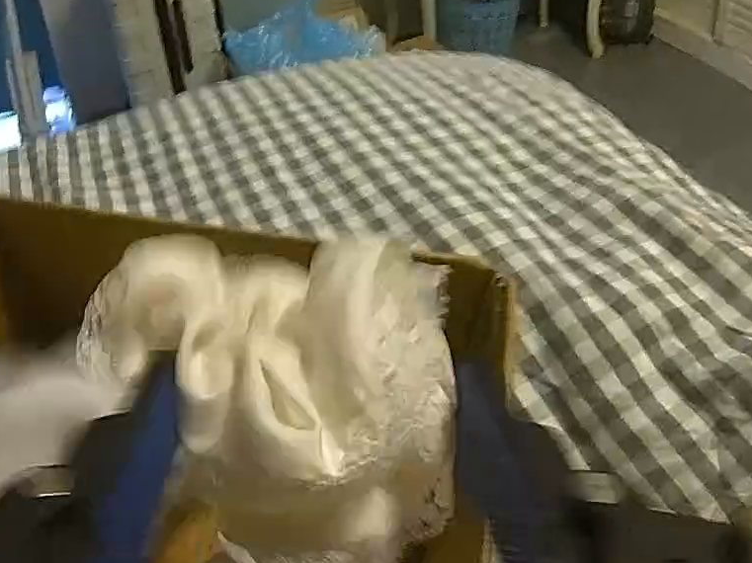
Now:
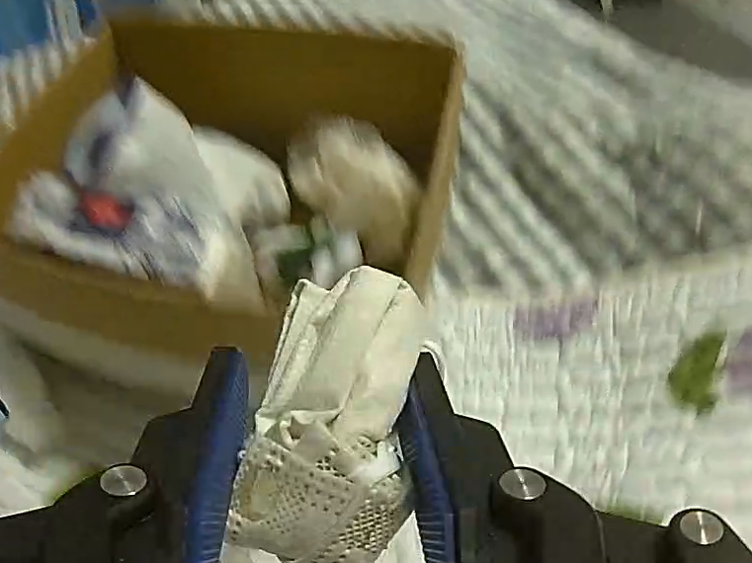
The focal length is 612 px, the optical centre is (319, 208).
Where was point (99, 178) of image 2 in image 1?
out of view
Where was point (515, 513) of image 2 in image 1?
on the gripper
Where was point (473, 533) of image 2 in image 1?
on the gripper
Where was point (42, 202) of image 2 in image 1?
out of view
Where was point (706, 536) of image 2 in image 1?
on the gripper
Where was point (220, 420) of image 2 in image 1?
on the gripper
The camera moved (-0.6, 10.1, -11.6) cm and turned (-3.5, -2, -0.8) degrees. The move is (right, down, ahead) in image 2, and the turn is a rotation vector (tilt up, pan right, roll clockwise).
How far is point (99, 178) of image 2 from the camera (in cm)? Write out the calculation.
Same point in image 1: out of view, so can't triangulate
Depth ≈ 27.2 cm
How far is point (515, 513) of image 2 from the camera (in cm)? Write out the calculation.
Same point in image 1: it moves with the camera, so can't triangulate
Depth ≈ 6.9 cm
